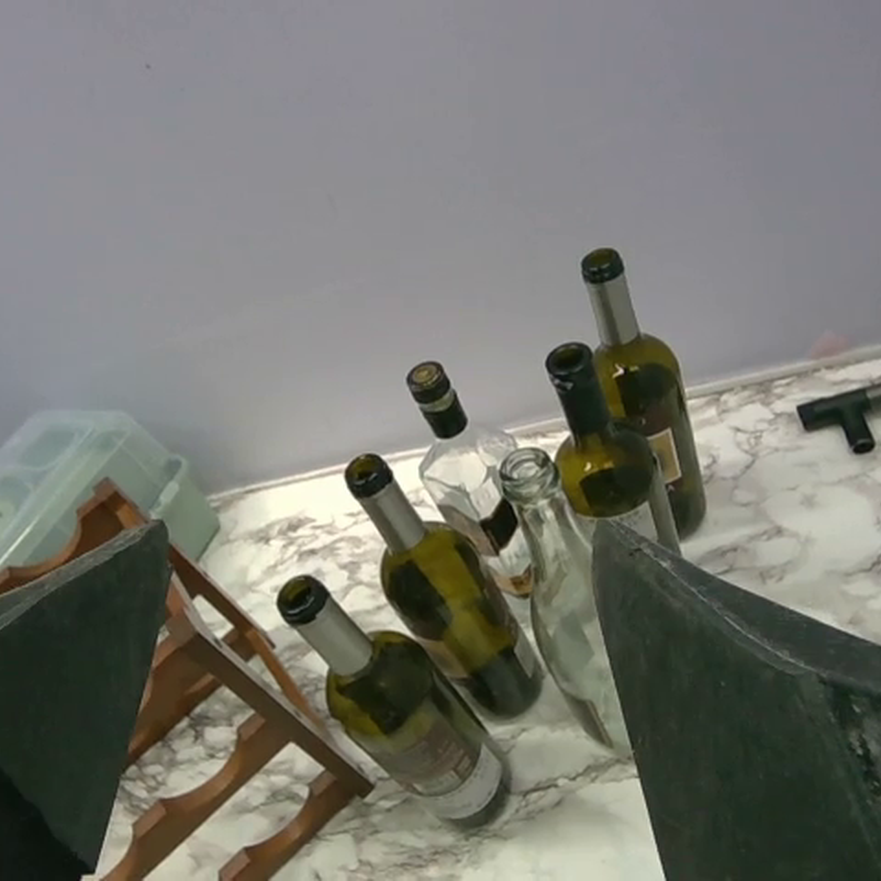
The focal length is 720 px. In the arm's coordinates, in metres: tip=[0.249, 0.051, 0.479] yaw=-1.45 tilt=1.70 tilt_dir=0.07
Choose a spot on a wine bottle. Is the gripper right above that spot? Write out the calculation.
Wine bottle: at (639, 371)
Going straight down, the gripper lands: below the image
Gap right in the image ≈ 0.089 m
Gap up in the image ≈ 0.341 m
Image right, in the arm's axes = (cos(yaw), sin(yaw)) = (cos(-1.45), sin(-1.45)) = (0.121, -0.993)
Image up, in the arm's axes = (-sin(yaw), cos(yaw)) = (0.993, 0.121)
Move = gap right × image right + gap up × image up = 0.089 × (0.121, -0.993) + 0.341 × (0.993, 0.121) = (0.349, -0.047) m
New position = tip + move = (0.249, 0.051) + (0.349, -0.047) = (0.598, 0.004) m
Length of the move = √(0.349² + (-0.047)²) = 0.352 m
Lined up (within 0.02 m)? 0.352 ≥ 0.02, so no
